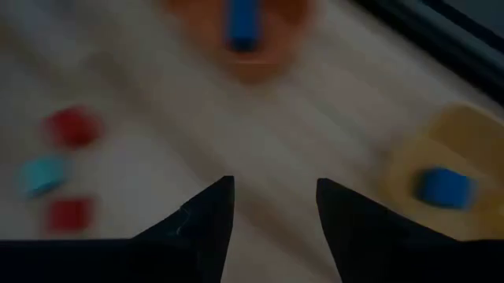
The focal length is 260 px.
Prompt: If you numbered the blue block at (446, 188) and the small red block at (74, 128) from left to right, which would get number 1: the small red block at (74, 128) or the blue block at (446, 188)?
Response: the small red block

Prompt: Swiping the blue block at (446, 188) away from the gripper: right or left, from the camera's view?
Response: right

